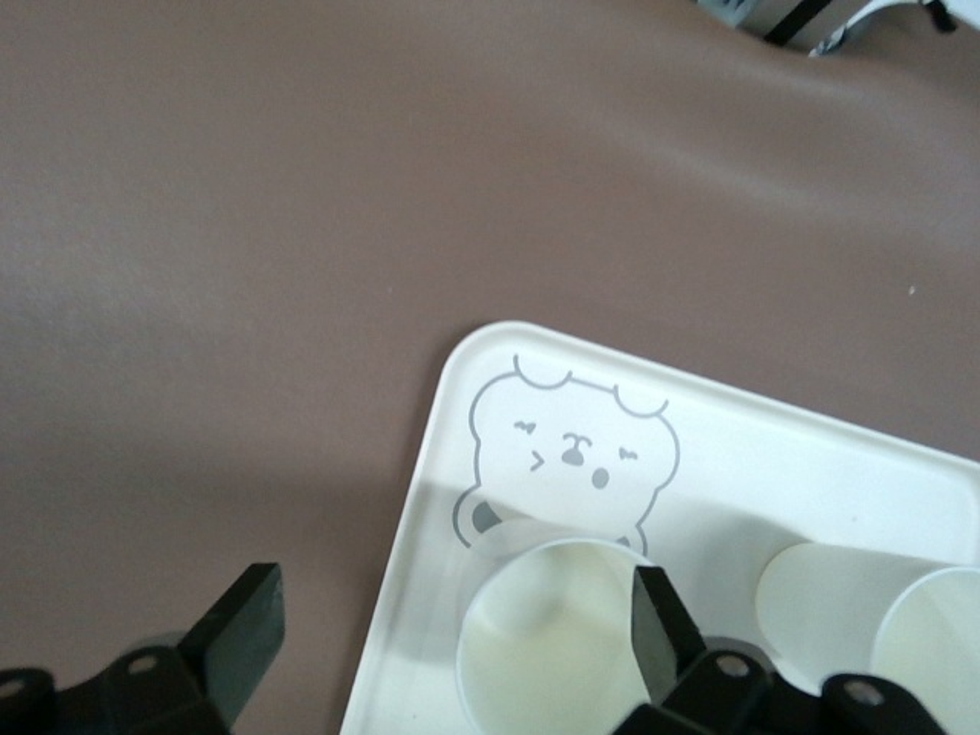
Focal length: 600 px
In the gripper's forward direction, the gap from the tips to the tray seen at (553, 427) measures 11.1 centimeters.
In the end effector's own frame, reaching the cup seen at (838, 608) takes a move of 14.4 centimeters to the right, 3.5 centimeters down and 6.2 centimeters forward.
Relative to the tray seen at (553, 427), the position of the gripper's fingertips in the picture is lower.
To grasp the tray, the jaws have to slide right.
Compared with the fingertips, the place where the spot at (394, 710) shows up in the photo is lower.
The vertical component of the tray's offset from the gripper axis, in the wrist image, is 2.8 centimeters up.
